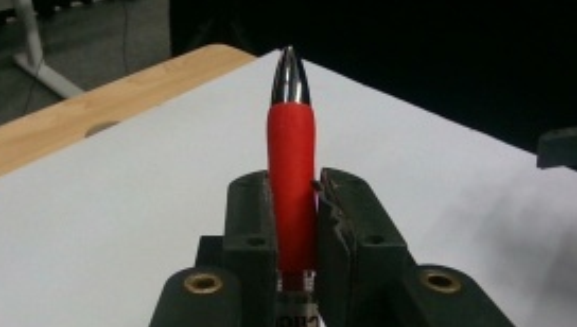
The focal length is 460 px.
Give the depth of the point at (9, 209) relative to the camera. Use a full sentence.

The estimated depth of the point at (9, 209) from the camera is 31.4 cm.

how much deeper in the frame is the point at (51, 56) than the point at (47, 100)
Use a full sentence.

How much farther the point at (51, 56) is than the point at (47, 100) from the camera: 26.2 cm.

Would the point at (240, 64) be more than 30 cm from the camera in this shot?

Yes

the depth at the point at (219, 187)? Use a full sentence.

The camera's distance to the point at (219, 187) comes out to 36.7 cm.

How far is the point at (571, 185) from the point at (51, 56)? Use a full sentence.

The 3D distance between the point at (571, 185) and the point at (51, 56) comes to 192.6 cm.

